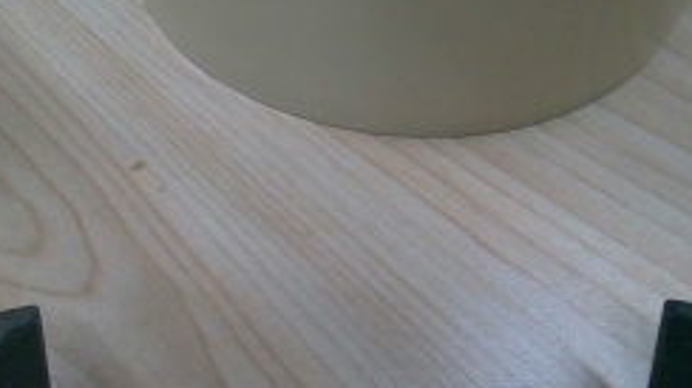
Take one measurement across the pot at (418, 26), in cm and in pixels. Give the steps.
Physical size ≈ 10.3 cm
Edges: (168, 39), (665, 39)
Size in pixels = 665 - 168 = 497 px
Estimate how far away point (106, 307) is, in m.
0.106
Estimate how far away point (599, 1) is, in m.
0.102
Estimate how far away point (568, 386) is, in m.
0.100
